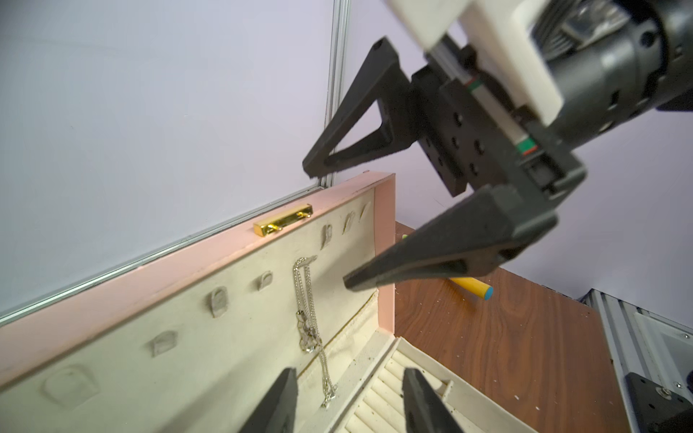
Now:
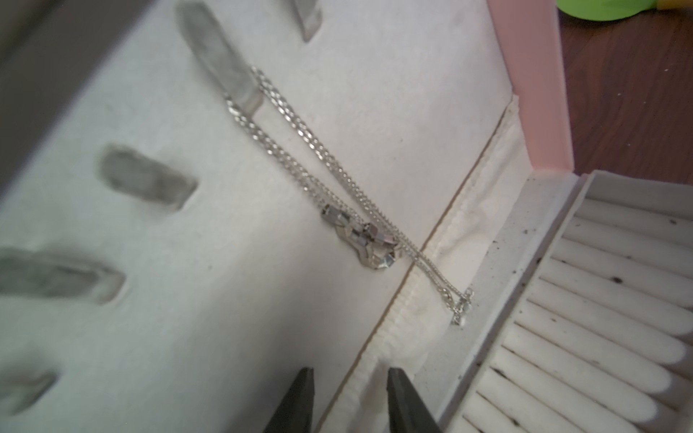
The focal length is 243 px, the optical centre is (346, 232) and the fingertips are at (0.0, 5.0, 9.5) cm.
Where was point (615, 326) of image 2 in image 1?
[396, 417]
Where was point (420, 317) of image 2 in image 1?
[311, 390]
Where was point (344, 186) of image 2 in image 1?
[309, 304]
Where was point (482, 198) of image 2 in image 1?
[354, 332]
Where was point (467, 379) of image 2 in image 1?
out of view
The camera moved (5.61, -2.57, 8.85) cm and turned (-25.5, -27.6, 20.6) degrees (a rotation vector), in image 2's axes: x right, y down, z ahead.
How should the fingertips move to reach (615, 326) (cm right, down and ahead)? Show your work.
In image 1: (396, 417)
Lens distortion: small, but non-square pixels can throw off triangulation
Depth by eye ≈ 11.3 cm
Right of the camera ≈ 12.6 cm
Down from the camera ≈ 4.1 cm
Offset = (right, down, depth) − fingertips = (12.6, 4.1, 11.3) − (0.0, 5.0, 9.5) = (12.6, -0.9, 1.8) cm
Would closing now pinch that exact spot? no
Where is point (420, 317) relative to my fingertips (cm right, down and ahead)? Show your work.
In image 1: (311, 390)
Lens distortion: small, but non-square pixels can throw off triangulation
Depth by eye ≈ 12.1 cm
Right of the camera ≈ 3.7 cm
Down from the camera ≈ 4.0 cm
Offset = (right, down, depth) − fingertips = (3.7, 4.0, 12.1) − (0.0, 5.0, 9.5) = (3.7, -1.0, 2.6) cm
Would closing now pinch that exact spot? no
